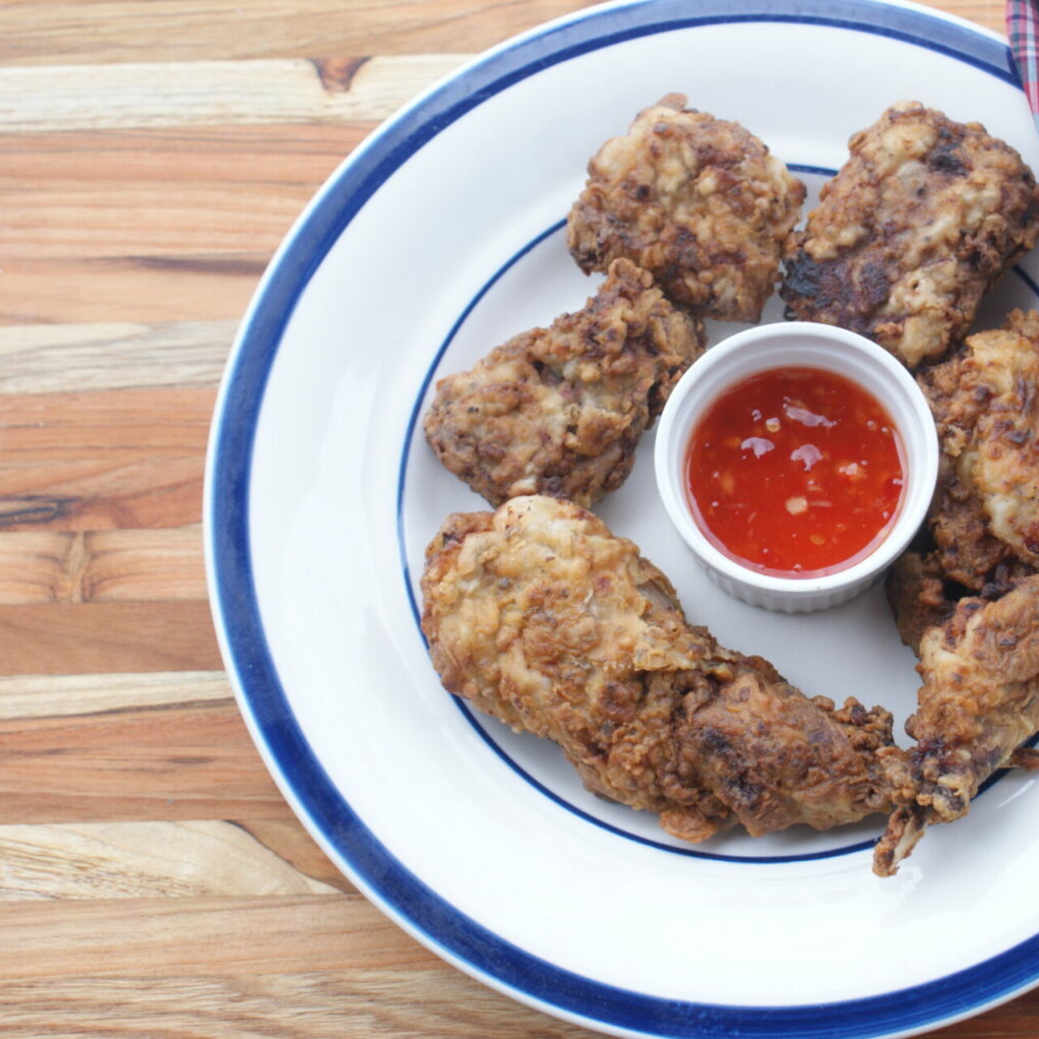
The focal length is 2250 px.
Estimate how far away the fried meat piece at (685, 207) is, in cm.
58.5
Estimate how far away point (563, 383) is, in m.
0.551
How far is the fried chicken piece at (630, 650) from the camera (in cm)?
54.6
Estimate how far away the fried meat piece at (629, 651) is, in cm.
54.6
